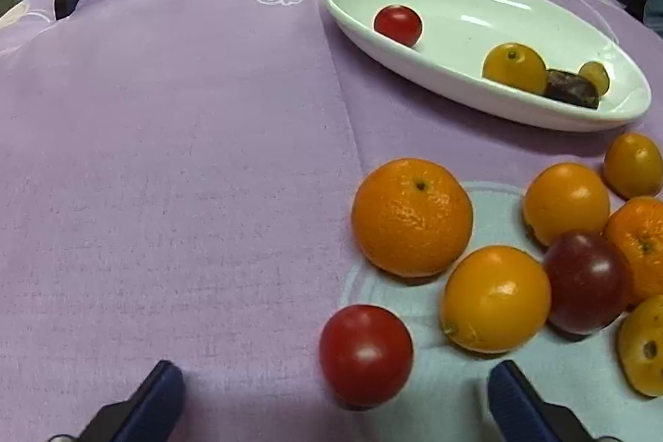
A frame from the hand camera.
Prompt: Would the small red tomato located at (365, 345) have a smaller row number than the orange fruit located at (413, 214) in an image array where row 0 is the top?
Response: No.

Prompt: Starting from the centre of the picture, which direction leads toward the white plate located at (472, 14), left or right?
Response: Right.

